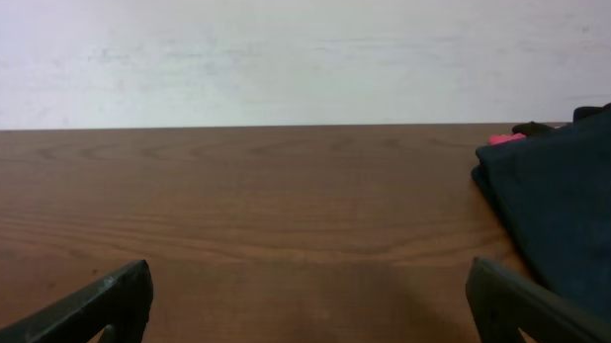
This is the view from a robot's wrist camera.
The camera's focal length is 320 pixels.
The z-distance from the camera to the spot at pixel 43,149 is 58.1cm.
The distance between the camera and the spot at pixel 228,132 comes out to 60.8cm.
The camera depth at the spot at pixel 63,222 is 39.6cm.
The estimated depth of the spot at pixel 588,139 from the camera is 37.0cm.
